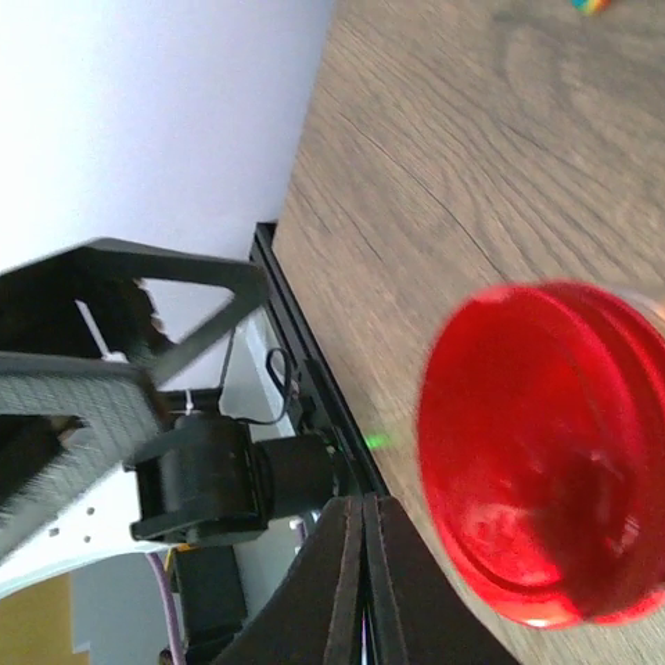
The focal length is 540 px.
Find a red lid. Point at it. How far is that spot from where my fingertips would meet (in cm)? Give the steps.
Where the fingertips would meet: at (362, 527), depth ≈ 9.5 cm
Red lid: at (564, 435), depth ≈ 9.2 cm
Ahead = object depth - fingertip depth = 9.2 - 9.5 = -0.3 cm
Right of the fingertips ≈ 3.5 cm
Down from the fingertips ≈ -1.7 cm
Distance = √(ahead² + right² + down²) = √((-0.3)² + 3.5² + (-1.7)²) = 3.9 cm
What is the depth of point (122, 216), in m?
0.560
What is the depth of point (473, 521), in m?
0.113
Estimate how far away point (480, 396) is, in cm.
11.2
